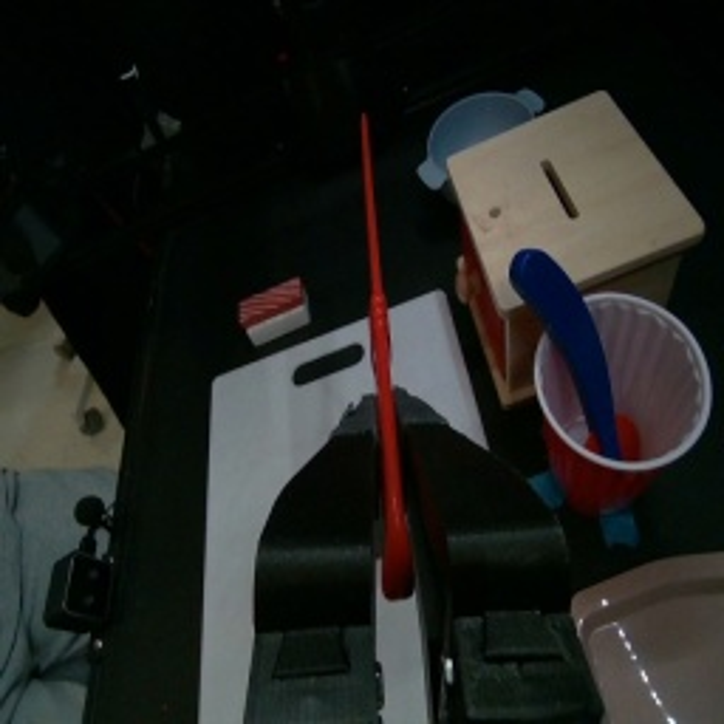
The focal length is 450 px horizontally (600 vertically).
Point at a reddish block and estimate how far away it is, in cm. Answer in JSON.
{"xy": [272, 306], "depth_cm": 48.8}
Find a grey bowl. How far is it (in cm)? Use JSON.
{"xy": [479, 128], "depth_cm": 53.7}
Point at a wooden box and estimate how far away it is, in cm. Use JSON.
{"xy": [581, 199], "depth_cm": 34.4}
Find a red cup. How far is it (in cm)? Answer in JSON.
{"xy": [615, 397], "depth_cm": 33.5}
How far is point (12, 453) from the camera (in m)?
1.47
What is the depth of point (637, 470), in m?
0.25
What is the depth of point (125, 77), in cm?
69.0
